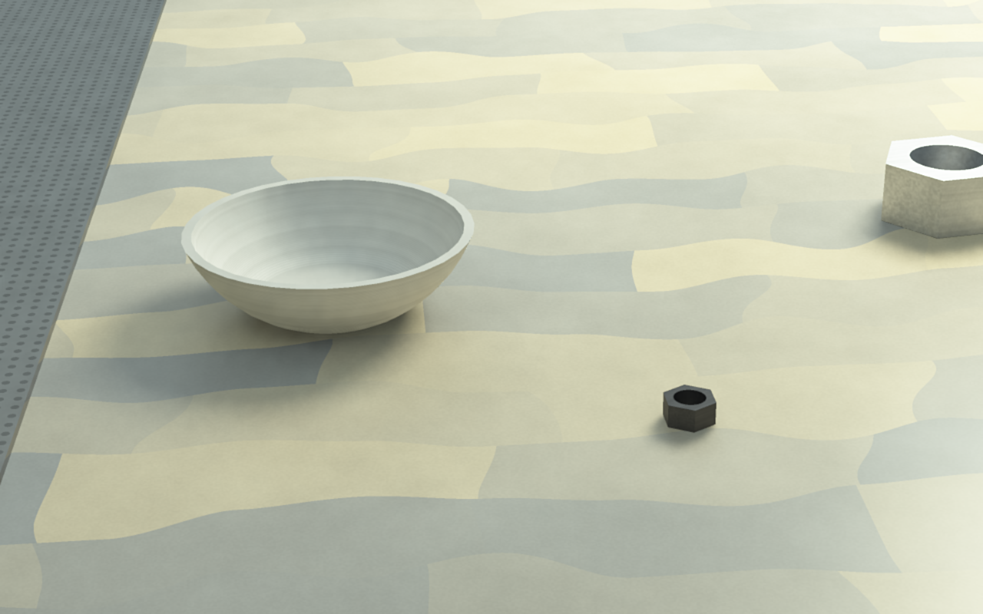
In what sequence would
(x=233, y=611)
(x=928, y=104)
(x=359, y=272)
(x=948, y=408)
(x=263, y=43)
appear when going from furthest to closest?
(x=263, y=43), (x=928, y=104), (x=359, y=272), (x=948, y=408), (x=233, y=611)

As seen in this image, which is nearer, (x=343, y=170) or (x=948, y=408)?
(x=948, y=408)

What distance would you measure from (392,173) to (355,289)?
0.155 m

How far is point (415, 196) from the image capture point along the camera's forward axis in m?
0.564

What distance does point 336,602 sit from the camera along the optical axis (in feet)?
1.323

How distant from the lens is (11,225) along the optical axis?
2.741 m

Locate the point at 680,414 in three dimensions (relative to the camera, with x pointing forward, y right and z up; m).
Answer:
(0.471, 0.050, -0.028)

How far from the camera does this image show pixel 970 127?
0.684m

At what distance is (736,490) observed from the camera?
44.5 centimetres

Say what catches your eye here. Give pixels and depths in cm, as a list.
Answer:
- bowl (329, 249): 56.8 cm

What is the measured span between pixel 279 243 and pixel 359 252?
2.5 cm

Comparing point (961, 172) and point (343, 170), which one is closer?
point (961, 172)

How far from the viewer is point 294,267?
0.561m

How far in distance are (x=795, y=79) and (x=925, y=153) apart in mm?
139

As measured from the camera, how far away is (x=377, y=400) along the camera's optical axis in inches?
19.30

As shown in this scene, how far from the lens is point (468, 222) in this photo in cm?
53.9

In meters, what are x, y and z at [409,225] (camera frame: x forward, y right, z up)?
(0.564, -0.026, 0.026)

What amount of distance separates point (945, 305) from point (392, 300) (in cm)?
16.8
